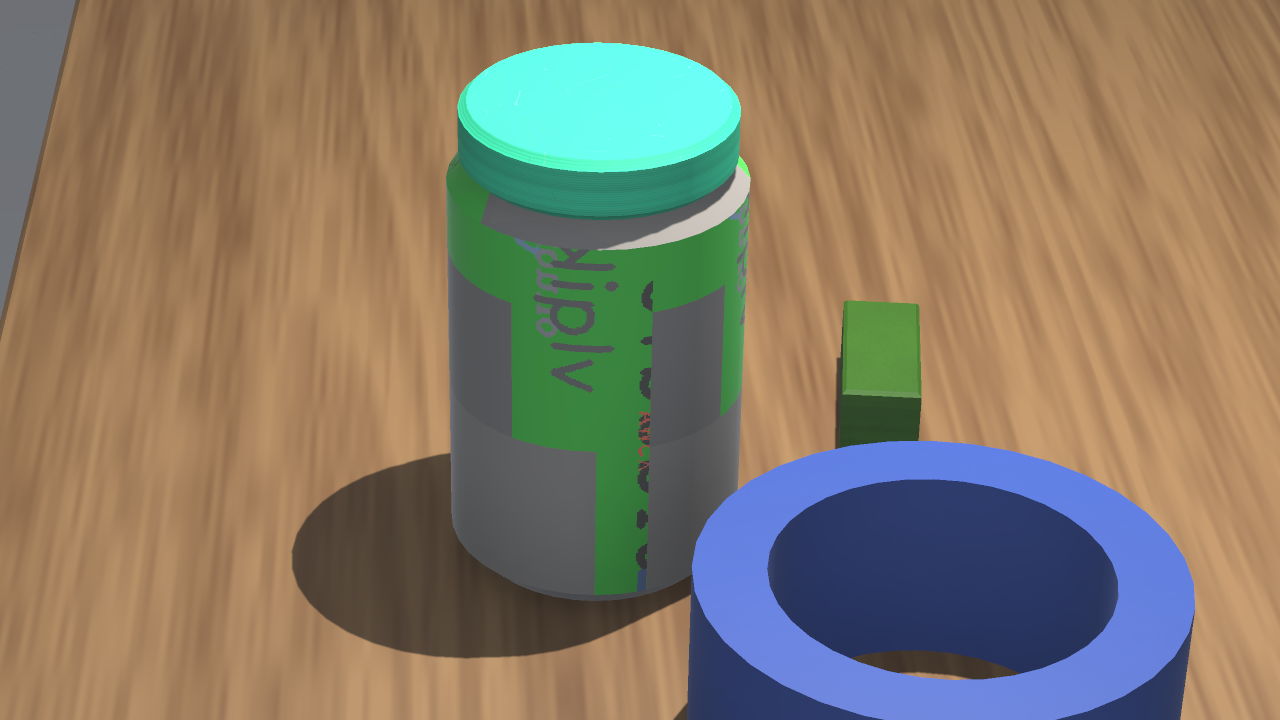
Report the depth value at the spot at (761, 17). Tell me briefly.
Measured from the camera, the spot at (761, 17) is 103.3 cm away.
Is the jar at (595, 316) at less than 100 cm from the camera? Write 1 for yes and 0 for no.
1
Give me the depth of the block at (879, 373). Tell me briefly.
The camera is separated from the block at (879, 373) by 79.6 cm.
The spot at (667, 169) — depth? Tell me briefly.
The camera is separated from the spot at (667, 169) by 68.3 cm.
What is the distance between the camera and the spot at (691, 98)? Tell me briefly.
Seen from the camera, the spot at (691, 98) lies at a depth of 70.7 cm.
I'd like the distance from the camera to the spot at (1027, 568). Tell me briefly.
The distance between the lens and the spot at (1027, 568) is 70.5 cm.
Please verify whether the lens is less than 120 cm from the spot at (1191, 335). Write 1 for yes and 0 for no.
1
